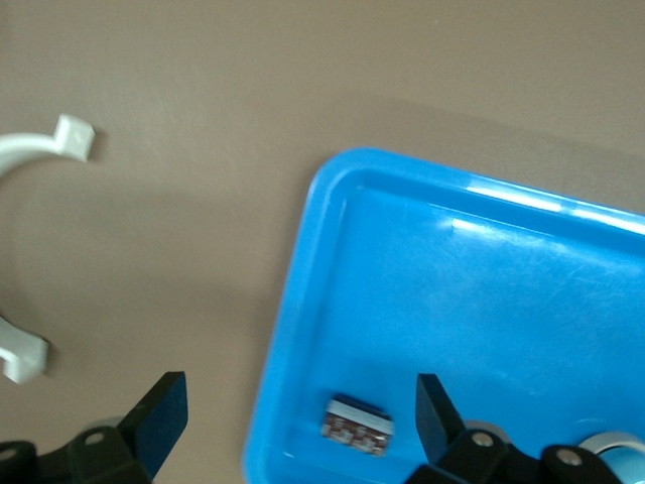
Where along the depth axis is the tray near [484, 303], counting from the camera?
28.1 centimeters

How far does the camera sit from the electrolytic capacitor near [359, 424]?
26.7 centimeters

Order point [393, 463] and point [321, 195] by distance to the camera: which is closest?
point [321, 195]

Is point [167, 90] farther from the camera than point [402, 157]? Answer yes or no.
yes

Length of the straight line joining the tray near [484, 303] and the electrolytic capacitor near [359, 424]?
12.3 centimeters

